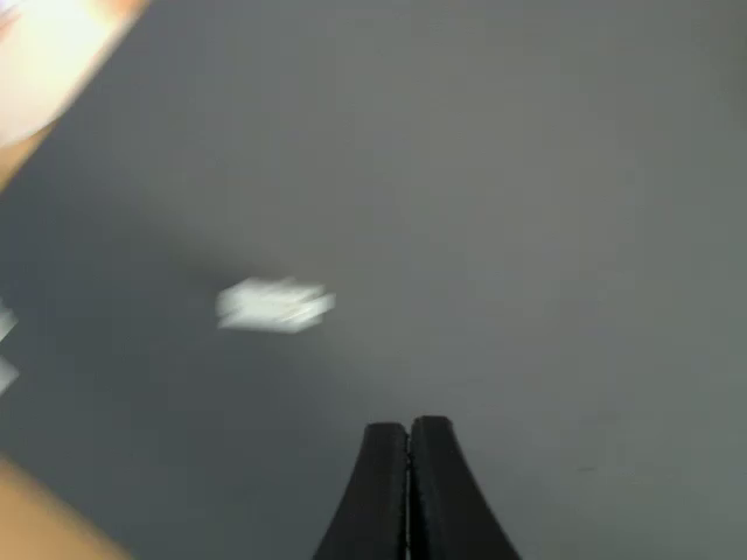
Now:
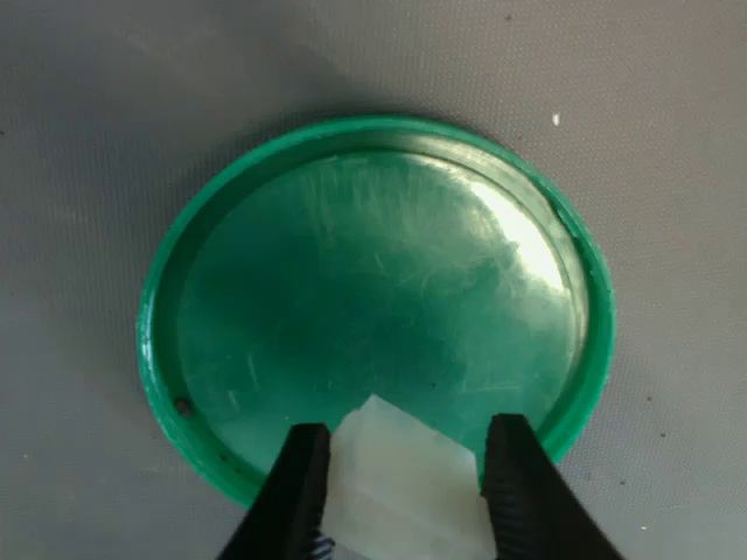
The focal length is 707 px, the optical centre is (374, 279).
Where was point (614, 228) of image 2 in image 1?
out of view
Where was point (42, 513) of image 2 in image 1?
[712, 214]
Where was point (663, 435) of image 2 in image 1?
out of view
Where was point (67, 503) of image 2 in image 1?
[728, 205]
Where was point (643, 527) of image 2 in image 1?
out of view
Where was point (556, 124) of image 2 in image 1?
out of view
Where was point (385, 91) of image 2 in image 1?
out of view
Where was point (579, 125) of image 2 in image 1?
out of view
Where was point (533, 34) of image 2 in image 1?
out of view
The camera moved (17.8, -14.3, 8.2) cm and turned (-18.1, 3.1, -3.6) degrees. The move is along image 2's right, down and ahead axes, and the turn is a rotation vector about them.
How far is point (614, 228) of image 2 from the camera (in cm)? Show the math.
In image 1: out of view, so can't triangulate
Estimated depth ~ 13.4 cm
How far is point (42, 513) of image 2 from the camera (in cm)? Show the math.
In image 1: (712, 214)
Lens distortion: small
Corrected for the turn = (712, 214) rotated by (18.1, -3.1, 3.6) degrees = (701, 1)
Parallax in x = 701 - 42 = 659 px
Pixels from centre = 701 - 374 = 327 px
Depth = (focal length * move right - pixels from centre * move ahead) / parallax = (707 * 17.8 - 327 * 8.2) / 659 = (12584.6 - 2681.4) / 659 = 9903.2 / 659 = 15.0 cm
